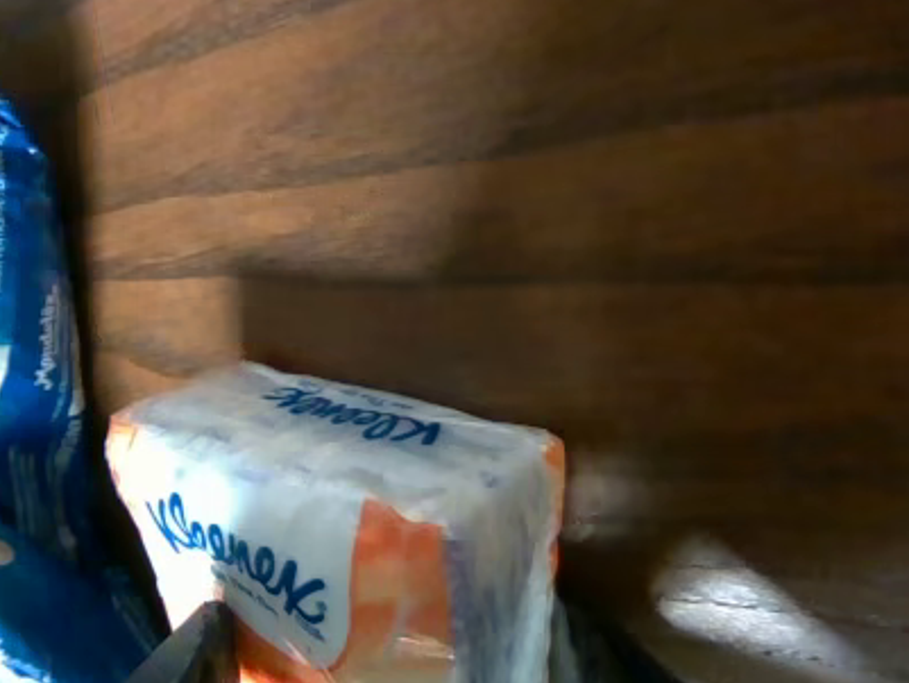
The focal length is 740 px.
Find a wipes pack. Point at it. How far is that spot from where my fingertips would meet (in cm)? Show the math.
Where the fingertips would meet: at (375, 655), depth ≈ 9.5 cm
Wipes pack: at (345, 509), depth ≈ 7.3 cm
Ahead = object depth − fingertip depth = 7.3 − 9.5 = -2.2 cm
Right of the fingertips ≈ -0.3 cm
Down from the fingertips ≈ -2.2 cm
Straight-line distance = √(ahead² + right² + down²) = √((-2.2)² + (-0.3)² + (-2.2)²) = 3.1 cm
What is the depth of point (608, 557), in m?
0.09
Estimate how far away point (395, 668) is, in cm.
7.6
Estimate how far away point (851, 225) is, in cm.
6.0
